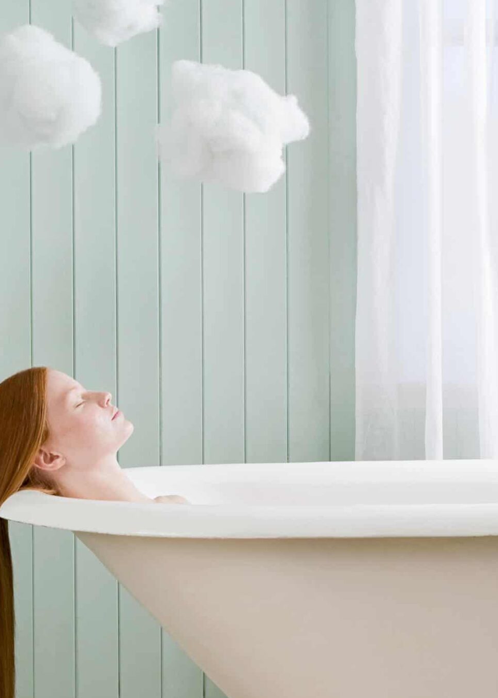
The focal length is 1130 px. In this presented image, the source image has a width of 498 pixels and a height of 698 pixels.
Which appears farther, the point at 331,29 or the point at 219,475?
the point at 331,29

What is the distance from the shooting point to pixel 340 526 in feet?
3.86

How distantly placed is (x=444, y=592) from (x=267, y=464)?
716mm

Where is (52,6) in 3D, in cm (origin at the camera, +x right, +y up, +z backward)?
(-38, 65, -217)

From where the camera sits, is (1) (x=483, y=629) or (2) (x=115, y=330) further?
(2) (x=115, y=330)

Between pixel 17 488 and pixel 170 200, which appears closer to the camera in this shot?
pixel 17 488

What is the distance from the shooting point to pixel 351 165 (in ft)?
7.15

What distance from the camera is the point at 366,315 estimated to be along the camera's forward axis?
211 cm

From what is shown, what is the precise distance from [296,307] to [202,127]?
39cm

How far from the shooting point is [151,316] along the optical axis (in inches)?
85.2

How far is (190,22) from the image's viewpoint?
2.18 metres

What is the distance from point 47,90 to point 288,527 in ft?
3.69

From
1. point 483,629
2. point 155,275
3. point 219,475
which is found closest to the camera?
point 483,629

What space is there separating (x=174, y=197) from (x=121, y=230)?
0.12 meters

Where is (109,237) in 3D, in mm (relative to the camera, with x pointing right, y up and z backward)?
(-266, 212, -2161)

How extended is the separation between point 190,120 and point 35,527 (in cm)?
82

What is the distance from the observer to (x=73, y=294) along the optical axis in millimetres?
2159

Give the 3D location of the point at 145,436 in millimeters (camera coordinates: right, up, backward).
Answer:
(-199, -167, -2157)

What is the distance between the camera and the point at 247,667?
4.39 feet

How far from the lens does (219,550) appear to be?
4.08 feet

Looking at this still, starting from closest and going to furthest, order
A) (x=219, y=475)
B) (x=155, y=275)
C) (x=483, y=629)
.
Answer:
(x=483, y=629) < (x=219, y=475) < (x=155, y=275)

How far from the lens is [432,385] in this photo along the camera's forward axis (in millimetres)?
2063

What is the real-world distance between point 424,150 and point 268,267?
362 mm
